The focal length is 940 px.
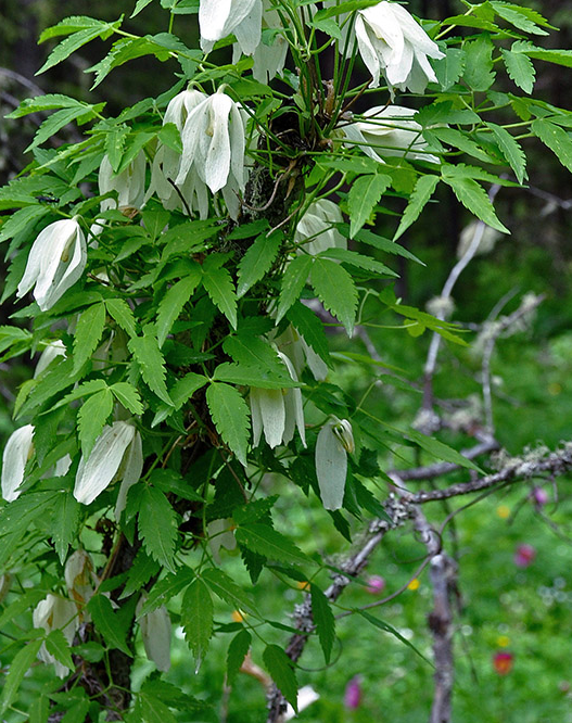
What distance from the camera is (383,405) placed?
7.22 metres

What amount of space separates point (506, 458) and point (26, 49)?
6.40 metres

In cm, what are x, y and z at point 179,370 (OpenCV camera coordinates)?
(-12, 1, 109)

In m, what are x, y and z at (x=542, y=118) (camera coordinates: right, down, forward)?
(0.28, -0.26, 1.00)

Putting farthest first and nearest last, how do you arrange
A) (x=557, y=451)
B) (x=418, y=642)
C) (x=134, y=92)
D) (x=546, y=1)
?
(x=546, y=1) → (x=134, y=92) → (x=418, y=642) → (x=557, y=451)

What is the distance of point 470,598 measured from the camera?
463cm

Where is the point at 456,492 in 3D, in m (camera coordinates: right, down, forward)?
(0.25, 0.19, 1.39)

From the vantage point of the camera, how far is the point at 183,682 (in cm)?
364

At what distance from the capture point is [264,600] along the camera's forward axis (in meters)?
4.33

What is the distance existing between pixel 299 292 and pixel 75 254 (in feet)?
0.84

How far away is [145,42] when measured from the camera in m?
0.93

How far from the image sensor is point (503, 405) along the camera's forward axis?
7.29 m

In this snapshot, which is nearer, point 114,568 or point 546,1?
point 114,568

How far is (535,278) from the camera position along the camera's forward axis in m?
10.8

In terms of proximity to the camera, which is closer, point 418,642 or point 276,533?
point 276,533

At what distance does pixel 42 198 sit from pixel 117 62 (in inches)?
11.0

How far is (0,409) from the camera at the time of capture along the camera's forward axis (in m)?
6.10

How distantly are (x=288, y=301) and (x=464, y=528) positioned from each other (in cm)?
456

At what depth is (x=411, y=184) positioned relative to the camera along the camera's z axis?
3.37 feet

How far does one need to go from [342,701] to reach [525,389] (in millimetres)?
4581

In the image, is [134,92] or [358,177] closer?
[358,177]

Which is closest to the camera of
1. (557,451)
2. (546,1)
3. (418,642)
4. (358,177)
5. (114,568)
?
(358,177)

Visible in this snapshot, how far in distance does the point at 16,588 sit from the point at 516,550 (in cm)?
385
